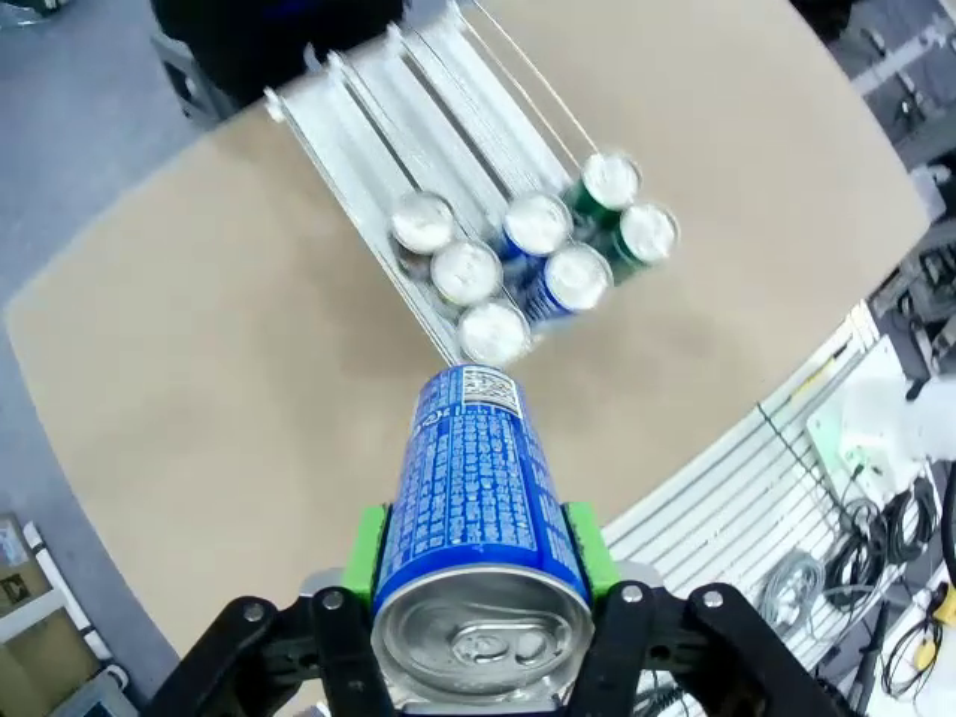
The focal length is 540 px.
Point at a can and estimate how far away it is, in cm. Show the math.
Position in the image: (423, 217)
Opposite edges: (392, 214), (440, 247)
Span in pixels = √((440 - 392)² + (247 - 214)²) = 58 px
Physical span ≈ 4.6 cm
Distance = focal length · physical span / span in pixels = 540 · 4.6 / 58 = 42.8 cm
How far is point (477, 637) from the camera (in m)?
0.101
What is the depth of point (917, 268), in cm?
143.8
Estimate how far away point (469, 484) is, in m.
0.124
